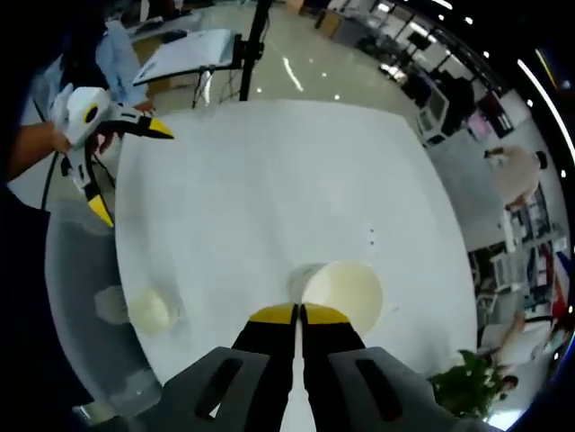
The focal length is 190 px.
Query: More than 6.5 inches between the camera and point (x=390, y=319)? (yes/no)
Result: Yes
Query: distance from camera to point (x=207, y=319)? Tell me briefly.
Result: About 11.5 inches.
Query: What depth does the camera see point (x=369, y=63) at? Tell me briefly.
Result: Close to 122.1 inches.
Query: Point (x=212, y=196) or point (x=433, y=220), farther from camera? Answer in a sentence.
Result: My answer is point (x=433, y=220).
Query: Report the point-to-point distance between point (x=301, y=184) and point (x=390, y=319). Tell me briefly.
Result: Around 16.4 inches.
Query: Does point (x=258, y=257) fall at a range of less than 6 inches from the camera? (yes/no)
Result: No
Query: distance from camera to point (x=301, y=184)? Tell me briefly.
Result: Roughly 17.6 inches from the viewpoint.
